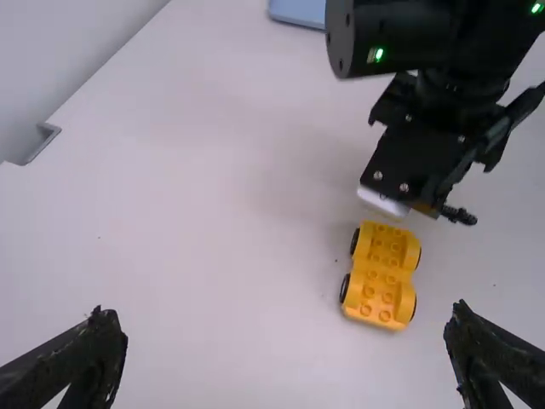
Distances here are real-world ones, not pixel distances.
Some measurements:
1. Estimate the distance that separates pixel (431, 42) and pixel (269, 138).
24.9 cm
2. Estimate the distance that separates pixel (457, 203) and pixel (351, 335).
19.0 cm
3. Estimate the distance that separates pixel (312, 43) and pixel (287, 143).
21.1 cm
4. is pixel (312, 43) closer than 30 cm to the camera
True or false?
false
